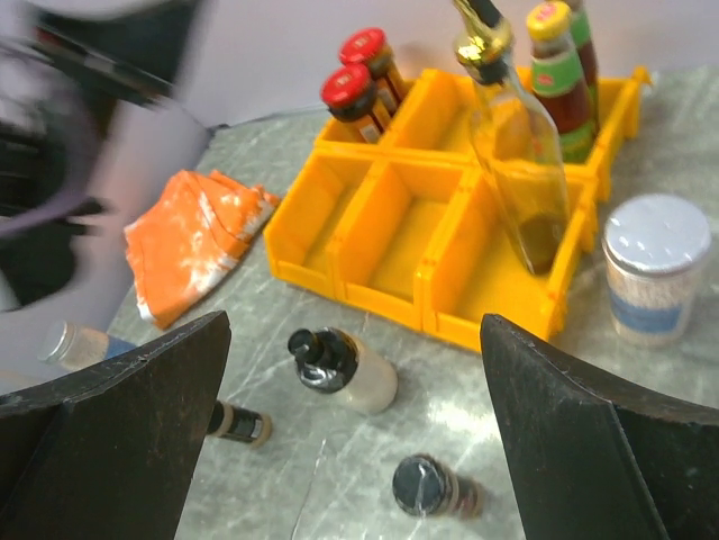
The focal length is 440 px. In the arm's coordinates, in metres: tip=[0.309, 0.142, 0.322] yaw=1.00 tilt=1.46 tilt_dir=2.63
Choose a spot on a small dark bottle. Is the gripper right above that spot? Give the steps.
Small dark bottle: at (428, 489)
Spot straight below the gripper: (531, 462)
Error right in the picture ≈ -0.055 m
Error up in the picture ≈ -0.028 m
Picture right, in the arm's axes = (cos(yaw), sin(yaw)) = (cos(1.00), sin(1.00)) = (0.540, 0.841)
Picture up, in the arm's axes = (-sin(yaw), cos(yaw)) = (-0.841, 0.540)
Move = error right × picture right + error up × picture up = -0.055 × (0.540, 0.841) + (-0.028) × (-0.841, 0.540) = (-0.006, -0.061) m
New position = tip + move = (0.309, 0.142) + (-0.006, -0.061) = (0.303, 0.081) m
Length of the move = √((-0.006)² + (-0.061)²) = 0.061 m
Lined up (within 0.02 m)? 0.061 ≥ 0.02, so no
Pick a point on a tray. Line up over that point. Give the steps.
Tray: at (385, 227)
Spot straight below the gripper: (531, 462)
Error right in the picture ≈ -0.120 m
Error up in the picture ≈ 0.274 m
Picture right, in the arm's axes = (cos(yaw), sin(yaw)) = (cos(1.00), sin(1.00)) = (0.540, 0.841)
Picture up, in the arm's axes = (-sin(yaw), cos(yaw)) = (-0.841, 0.540)
Move = error right × picture right + error up × picture up = -0.120 × (0.540, 0.841) + 0.274 × (-0.841, 0.540) = (-0.295, 0.047) m
New position = tip + move = (0.309, 0.142) + (-0.295, 0.047) = (0.014, 0.189) m
Length of the move = √((-0.295)² + 0.047²) = 0.299 m
Lined up before the move (within 0.02 m)? 0.299 ≥ 0.02, so no
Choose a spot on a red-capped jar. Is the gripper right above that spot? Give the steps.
Red-capped jar: at (348, 92)
Spot straight below the gripper: (531, 462)
Error right in the picture ≈ -0.110 m
Error up in the picture ≈ 0.392 m
Picture right, in the arm's axes = (cos(yaw), sin(yaw)) = (cos(1.00), sin(1.00)) = (0.540, 0.841)
Picture up, in the arm's axes = (-sin(yaw), cos(yaw)) = (-0.841, 0.540)
Move = error right × picture right + error up × picture up = -0.110 × (0.540, 0.841) + 0.392 × (-0.841, 0.540) = (-0.389, 0.119) m
New position = tip + move = (0.309, 0.142) + (-0.389, 0.119) = (-0.080, 0.261) m
Length of the move = √((-0.389)² + 0.119²) = 0.407 m
Lined up (within 0.02 m)? 0.407 ≥ 0.02, so no
